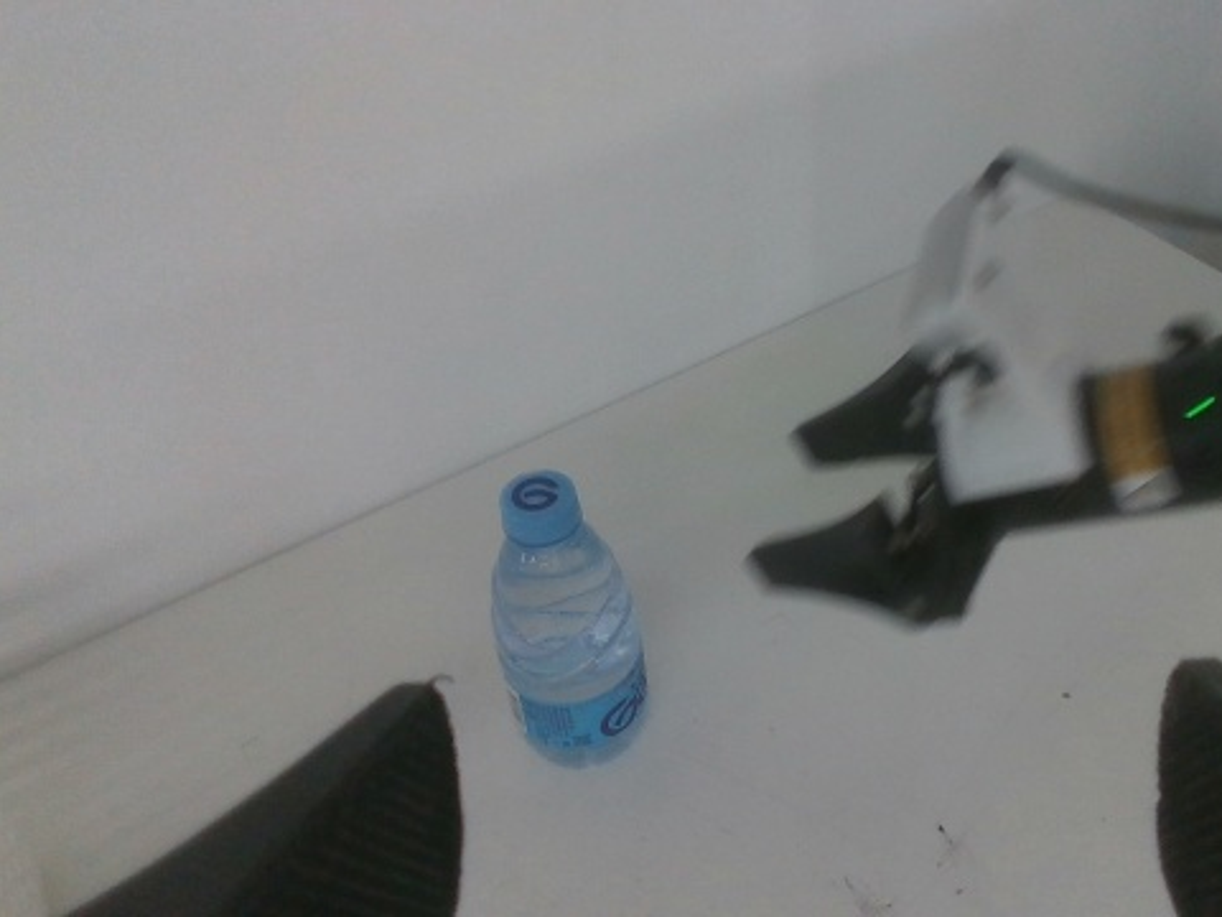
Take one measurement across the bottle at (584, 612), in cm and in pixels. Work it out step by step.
True span ≈ 6.1 cm
Opposite edges: (496, 632), (633, 602)
Apparent span = √((633 − 496)² + (632 − 602)²) = 140 px
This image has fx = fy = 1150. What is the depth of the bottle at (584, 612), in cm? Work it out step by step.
Distance = focal length × true span / apparent span = 1150 × 6.1 / 140 = 50.1 cm
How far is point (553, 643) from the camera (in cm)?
49.9
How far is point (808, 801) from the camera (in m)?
0.547
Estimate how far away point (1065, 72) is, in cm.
84.5
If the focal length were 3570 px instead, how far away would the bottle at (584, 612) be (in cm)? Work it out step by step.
Distance = focal length × true span / apparent span = 3570 × 6.1 / 140 = 155.6 cm
